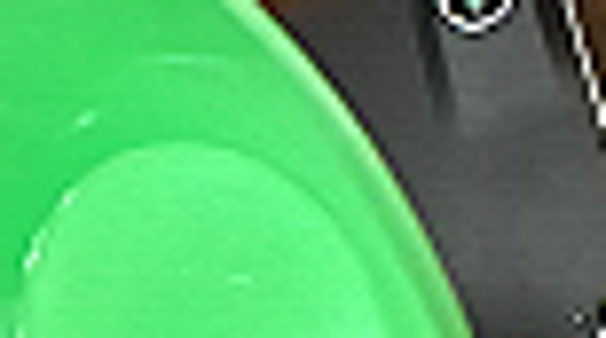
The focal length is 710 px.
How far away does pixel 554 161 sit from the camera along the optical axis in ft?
1.440

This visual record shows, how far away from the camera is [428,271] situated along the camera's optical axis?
0.357 ft

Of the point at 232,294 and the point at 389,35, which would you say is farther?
the point at 389,35

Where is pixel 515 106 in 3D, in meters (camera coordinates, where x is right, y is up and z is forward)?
(0.138, 0.041, 0.458)

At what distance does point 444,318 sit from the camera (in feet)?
0.352

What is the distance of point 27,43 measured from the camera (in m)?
0.167

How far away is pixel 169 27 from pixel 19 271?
0.083 meters

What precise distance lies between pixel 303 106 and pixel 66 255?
0.302 ft

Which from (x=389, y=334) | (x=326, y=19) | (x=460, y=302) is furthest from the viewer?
(x=326, y=19)

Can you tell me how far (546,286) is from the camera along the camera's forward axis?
42.1 centimetres

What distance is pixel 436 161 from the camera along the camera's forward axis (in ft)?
1.555

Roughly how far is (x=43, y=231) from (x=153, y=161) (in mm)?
37

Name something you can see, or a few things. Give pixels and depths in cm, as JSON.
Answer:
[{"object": "brighter green bowl", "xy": [51, 247], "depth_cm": 18.7}]

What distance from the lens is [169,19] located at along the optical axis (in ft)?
0.480

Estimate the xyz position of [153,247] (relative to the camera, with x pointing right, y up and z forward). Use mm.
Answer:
(-36, -19, 175)

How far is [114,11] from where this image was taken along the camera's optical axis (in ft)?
0.504

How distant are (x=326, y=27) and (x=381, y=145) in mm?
102

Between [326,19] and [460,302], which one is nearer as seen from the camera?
[460,302]
